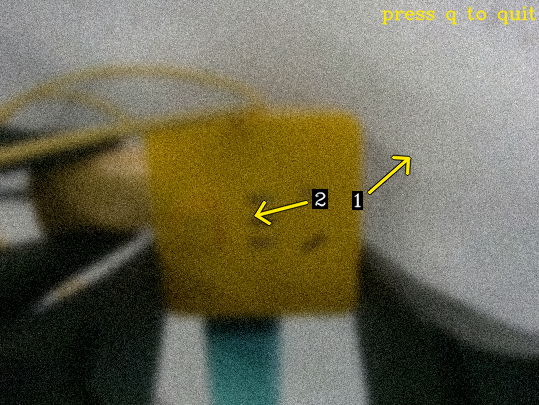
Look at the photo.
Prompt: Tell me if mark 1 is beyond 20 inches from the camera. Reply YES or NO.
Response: NO

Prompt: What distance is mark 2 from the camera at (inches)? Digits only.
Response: 4.8

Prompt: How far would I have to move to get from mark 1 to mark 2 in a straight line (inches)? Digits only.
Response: 4.0

